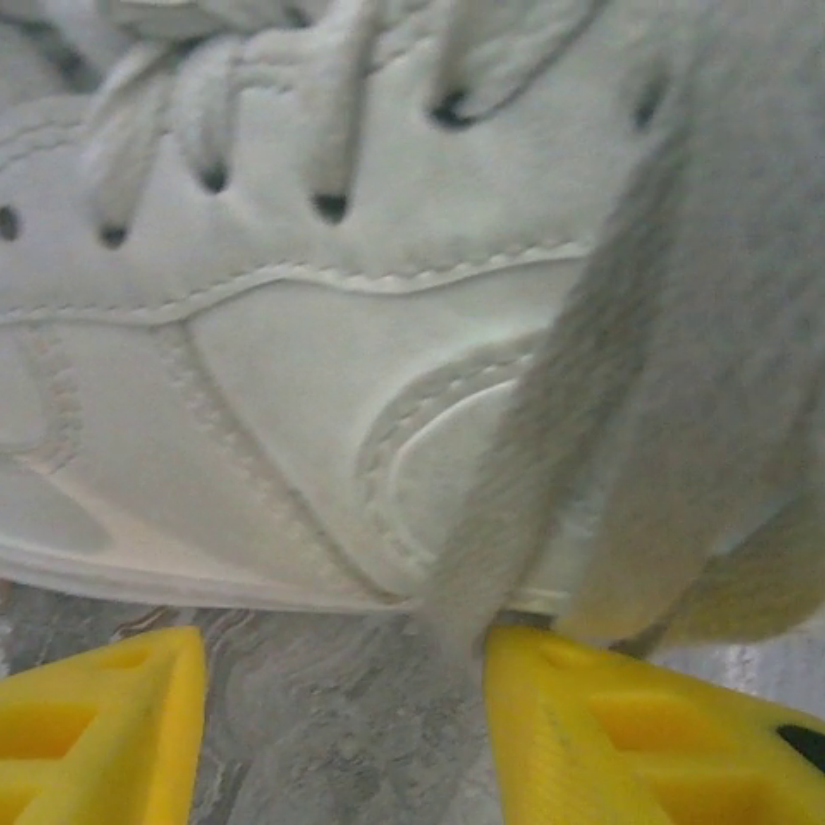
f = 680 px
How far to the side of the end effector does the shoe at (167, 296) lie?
I'd say 0.019 m left.
